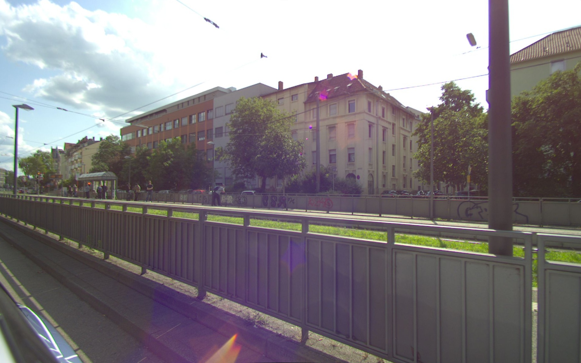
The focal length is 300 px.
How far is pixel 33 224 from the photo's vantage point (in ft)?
28.9

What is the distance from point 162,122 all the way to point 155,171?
34100mm

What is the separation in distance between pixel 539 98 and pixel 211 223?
20.5m

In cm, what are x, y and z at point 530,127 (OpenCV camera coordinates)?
(1527, -319, 1882)

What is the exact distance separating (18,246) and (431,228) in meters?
11.5

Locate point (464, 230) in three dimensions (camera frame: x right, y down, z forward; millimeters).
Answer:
(5632, 1514, 9502)

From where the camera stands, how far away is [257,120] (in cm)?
3458

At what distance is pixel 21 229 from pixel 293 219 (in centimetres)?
966

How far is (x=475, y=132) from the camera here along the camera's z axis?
19.1m

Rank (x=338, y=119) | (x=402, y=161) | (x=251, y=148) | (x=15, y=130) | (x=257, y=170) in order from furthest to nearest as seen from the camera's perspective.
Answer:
1. (x=402, y=161)
2. (x=338, y=119)
3. (x=251, y=148)
4. (x=257, y=170)
5. (x=15, y=130)

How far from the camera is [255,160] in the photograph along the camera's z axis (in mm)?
30519

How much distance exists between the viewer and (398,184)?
51.8m

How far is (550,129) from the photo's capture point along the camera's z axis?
18096 millimetres

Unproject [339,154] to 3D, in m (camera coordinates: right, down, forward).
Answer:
(7.85, -3.68, 44.58)

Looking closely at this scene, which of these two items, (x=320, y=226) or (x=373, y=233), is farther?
(x=320, y=226)

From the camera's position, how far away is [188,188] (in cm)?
5046

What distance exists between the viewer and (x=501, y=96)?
5.44 ft

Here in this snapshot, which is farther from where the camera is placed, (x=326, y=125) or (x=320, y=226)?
(x=326, y=125)

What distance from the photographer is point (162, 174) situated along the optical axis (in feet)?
160

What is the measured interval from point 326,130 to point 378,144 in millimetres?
8080

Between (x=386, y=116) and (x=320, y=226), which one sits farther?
(x=386, y=116)

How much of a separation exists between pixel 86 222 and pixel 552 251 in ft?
34.0

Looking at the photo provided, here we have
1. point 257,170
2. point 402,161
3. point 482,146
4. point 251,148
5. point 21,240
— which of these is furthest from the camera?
point 402,161
